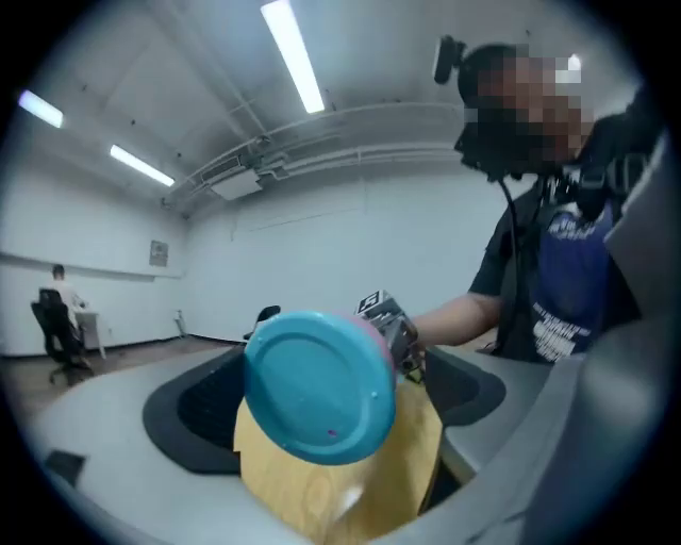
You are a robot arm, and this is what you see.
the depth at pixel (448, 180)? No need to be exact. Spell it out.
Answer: two hundred seventy-four centimetres
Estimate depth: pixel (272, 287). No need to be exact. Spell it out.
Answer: three hundred twenty-six centimetres
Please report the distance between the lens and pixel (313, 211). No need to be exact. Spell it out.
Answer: three hundred twenty-five centimetres
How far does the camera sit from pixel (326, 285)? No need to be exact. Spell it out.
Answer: three hundred four centimetres
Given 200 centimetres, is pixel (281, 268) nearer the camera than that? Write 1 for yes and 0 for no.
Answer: 0
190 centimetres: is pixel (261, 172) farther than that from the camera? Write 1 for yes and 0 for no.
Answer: 1
